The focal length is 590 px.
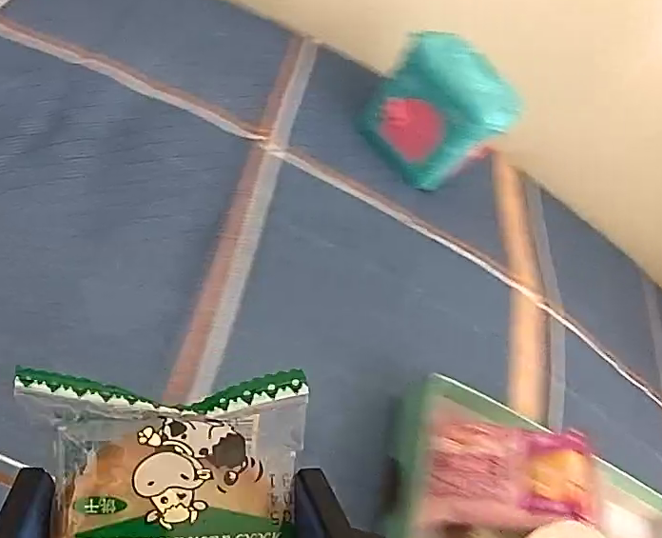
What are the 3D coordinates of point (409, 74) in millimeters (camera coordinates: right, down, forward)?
(57, -127, 373)

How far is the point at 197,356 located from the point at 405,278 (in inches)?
5.74

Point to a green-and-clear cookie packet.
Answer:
(168, 535)

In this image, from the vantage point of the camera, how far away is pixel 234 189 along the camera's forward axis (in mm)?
310

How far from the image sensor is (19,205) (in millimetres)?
237

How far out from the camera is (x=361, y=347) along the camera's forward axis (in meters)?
0.300

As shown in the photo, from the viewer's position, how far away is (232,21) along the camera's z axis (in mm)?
409

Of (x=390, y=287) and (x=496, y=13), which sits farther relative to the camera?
(x=496, y=13)

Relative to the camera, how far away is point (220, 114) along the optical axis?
0.338 m

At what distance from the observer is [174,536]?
9.8 centimetres

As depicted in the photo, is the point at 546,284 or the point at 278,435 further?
the point at 546,284

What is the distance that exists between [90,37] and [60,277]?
6.98 inches

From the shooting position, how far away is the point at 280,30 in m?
0.436

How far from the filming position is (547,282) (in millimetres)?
438

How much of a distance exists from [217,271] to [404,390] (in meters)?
0.115

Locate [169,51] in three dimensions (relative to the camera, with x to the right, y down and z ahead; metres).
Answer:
(-0.096, -0.142, 0.350)

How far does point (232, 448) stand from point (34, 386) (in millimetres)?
43

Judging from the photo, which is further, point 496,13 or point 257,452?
point 496,13
